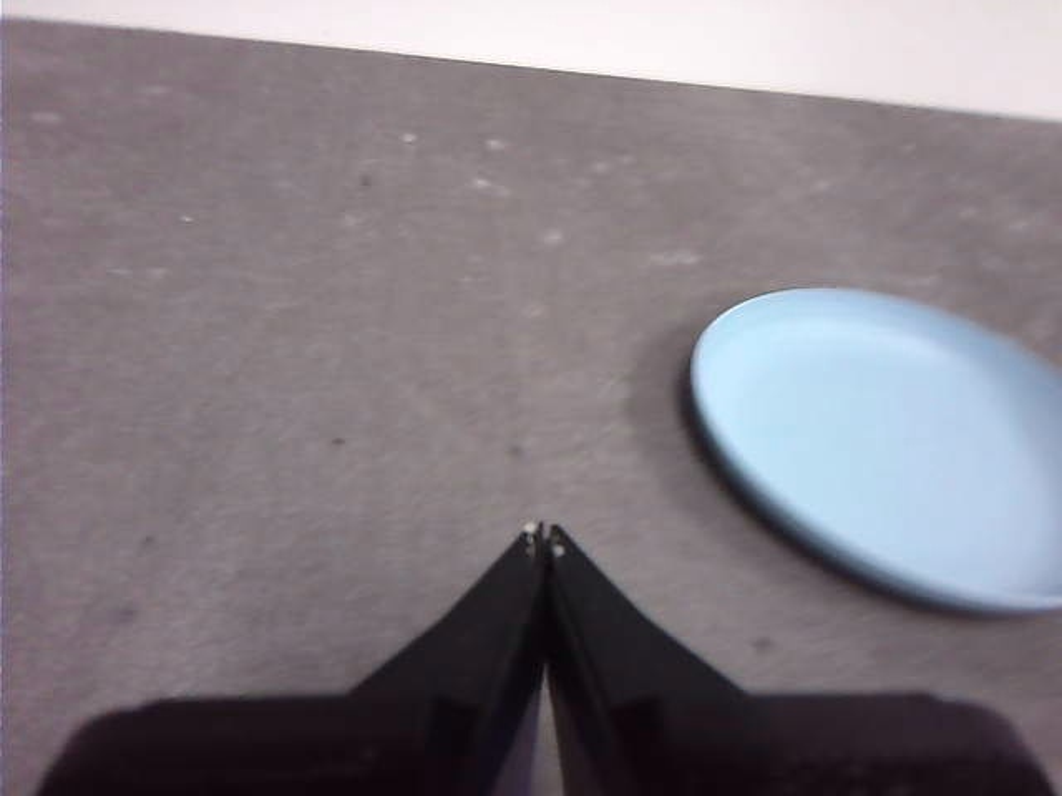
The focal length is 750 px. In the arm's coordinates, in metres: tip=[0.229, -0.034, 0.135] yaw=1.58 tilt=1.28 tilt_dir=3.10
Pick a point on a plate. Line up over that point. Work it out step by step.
Plate: pixel (886, 441)
Where the gripper would land: below the image
Gap right in the image ≈ 0.181 m
Gap up in the image ≈ 0.192 m
Image right, in the arm's axes = (cos(yaw), sin(yaw)) = (cos(1.58), sin(1.58)) = (-0.009, 1.000)
Image up, in the arm's axes = (-sin(yaw), cos(yaw)) = (-1.000, -0.009)
Move = gap right × image right + gap up × image up = 0.181 × (-0.009, 1.000) + 0.192 × (-1.000, -0.009) = (-0.194, 0.179) m
Target = tip + move = (0.229, -0.034) + (-0.194, 0.179) = (0.035, 0.145) m
Length of the move = √((-0.194)² + 0.179²) = 0.264 m
Lined up already (within 0.02 m)? 0.264 ≥ 0.02, so no
